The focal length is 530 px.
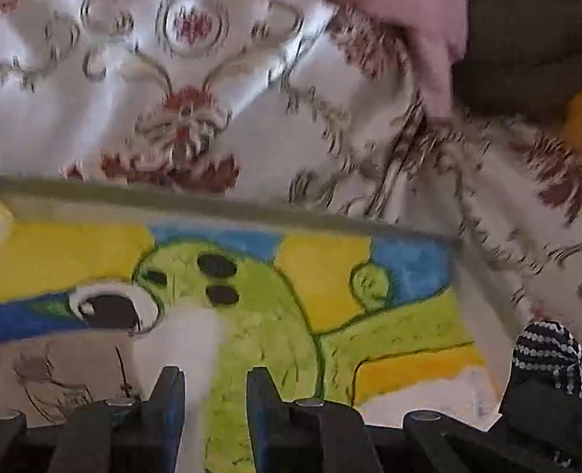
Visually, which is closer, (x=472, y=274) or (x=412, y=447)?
(x=412, y=447)

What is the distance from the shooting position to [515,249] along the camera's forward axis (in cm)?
44.1

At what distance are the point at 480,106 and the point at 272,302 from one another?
0.438 metres

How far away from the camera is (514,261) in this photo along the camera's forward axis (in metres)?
0.433

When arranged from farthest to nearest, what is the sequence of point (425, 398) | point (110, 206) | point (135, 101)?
point (135, 101) > point (110, 206) > point (425, 398)

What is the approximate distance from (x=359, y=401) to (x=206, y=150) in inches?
7.98

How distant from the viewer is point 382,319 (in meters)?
0.346

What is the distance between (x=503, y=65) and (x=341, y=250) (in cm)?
38.0

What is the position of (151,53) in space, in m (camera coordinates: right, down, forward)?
(-0.106, -0.144, 0.390)

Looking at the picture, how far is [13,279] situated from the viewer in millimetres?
268

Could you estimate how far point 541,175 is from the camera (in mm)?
497

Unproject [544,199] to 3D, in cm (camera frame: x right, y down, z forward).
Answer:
(24.8, -3.7, 47.7)

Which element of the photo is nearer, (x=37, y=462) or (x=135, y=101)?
(x=37, y=462)

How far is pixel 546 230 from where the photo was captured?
453 millimetres

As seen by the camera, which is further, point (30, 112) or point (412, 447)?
point (30, 112)

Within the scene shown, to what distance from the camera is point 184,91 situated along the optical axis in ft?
1.259

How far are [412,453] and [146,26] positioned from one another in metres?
0.398

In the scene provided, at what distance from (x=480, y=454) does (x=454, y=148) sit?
50.8 cm

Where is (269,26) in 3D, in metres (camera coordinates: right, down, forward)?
(-0.015, -0.181, 0.435)

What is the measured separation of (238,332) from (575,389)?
190mm

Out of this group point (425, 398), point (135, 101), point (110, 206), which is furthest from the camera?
point (135, 101)

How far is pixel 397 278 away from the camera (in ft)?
1.241

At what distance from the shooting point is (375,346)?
1.066ft
